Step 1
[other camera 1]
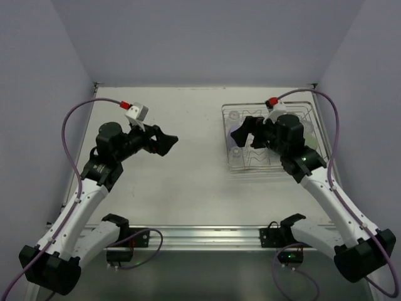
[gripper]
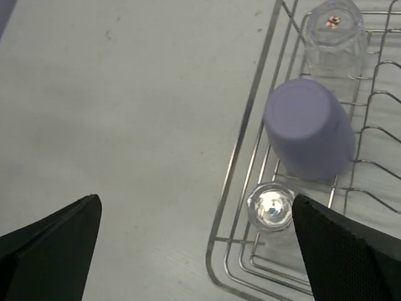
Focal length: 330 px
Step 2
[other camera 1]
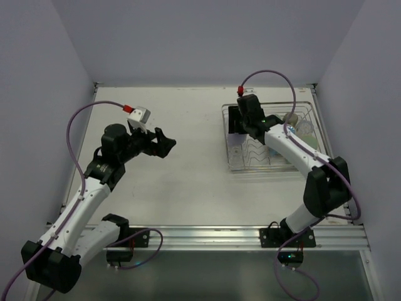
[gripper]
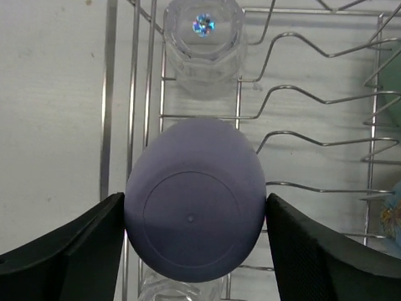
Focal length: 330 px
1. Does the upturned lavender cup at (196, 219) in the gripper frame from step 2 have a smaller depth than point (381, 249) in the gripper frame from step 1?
No
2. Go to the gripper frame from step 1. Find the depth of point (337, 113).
257 mm
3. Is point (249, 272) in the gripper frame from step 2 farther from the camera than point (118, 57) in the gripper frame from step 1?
No
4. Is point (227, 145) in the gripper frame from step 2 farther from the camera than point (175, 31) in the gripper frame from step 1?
No
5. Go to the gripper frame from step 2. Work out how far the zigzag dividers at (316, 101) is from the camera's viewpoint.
289 mm
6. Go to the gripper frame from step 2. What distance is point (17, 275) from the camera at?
60 mm
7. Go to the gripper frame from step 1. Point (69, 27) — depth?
606 mm
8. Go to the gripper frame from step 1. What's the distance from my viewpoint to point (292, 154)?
274 mm
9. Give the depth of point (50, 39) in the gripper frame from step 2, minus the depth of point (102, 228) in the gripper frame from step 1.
-166 mm
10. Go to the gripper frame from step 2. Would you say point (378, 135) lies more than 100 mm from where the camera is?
Yes
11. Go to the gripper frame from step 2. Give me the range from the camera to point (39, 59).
298 mm
